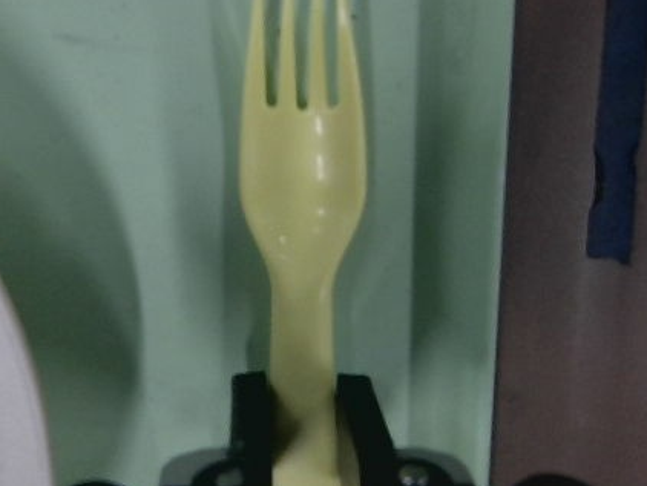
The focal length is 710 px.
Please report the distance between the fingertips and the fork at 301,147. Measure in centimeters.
6.4 cm.
